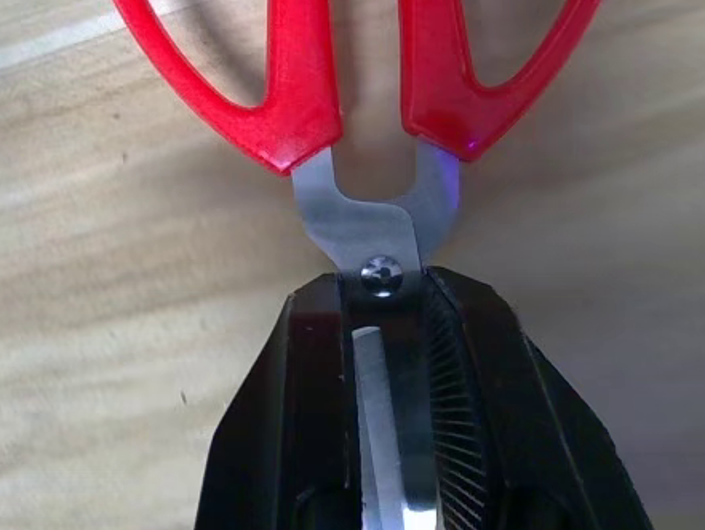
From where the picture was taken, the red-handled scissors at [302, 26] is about 3.9 in away.
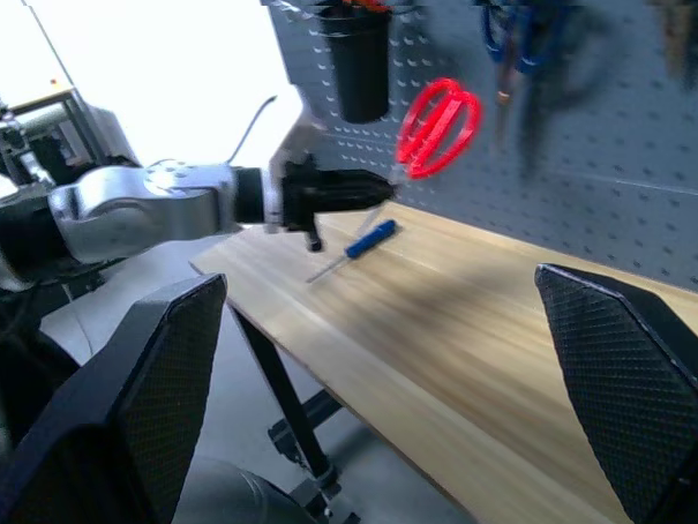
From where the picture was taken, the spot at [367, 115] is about 21.9 in away.
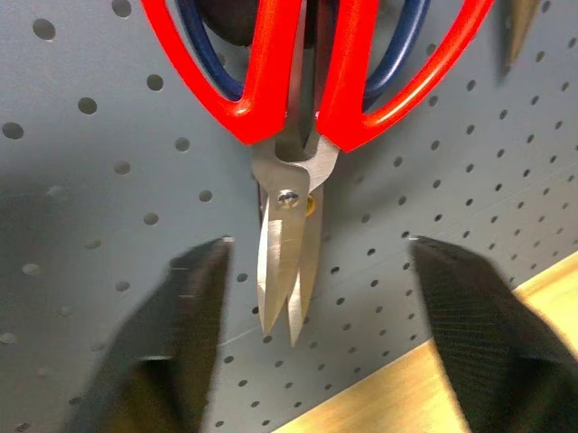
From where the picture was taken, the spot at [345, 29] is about 3.0 in away.
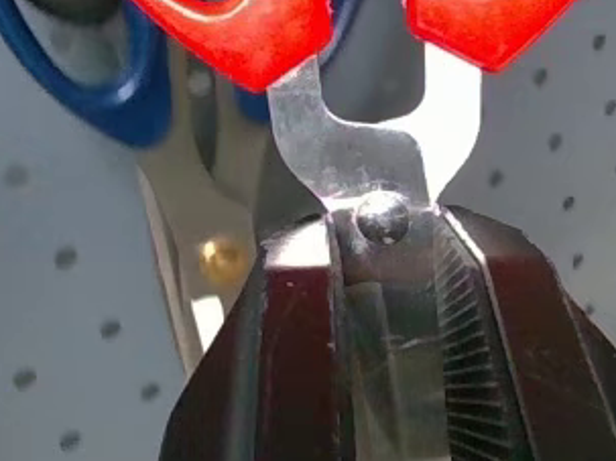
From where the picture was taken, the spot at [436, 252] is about 4.0 in away.
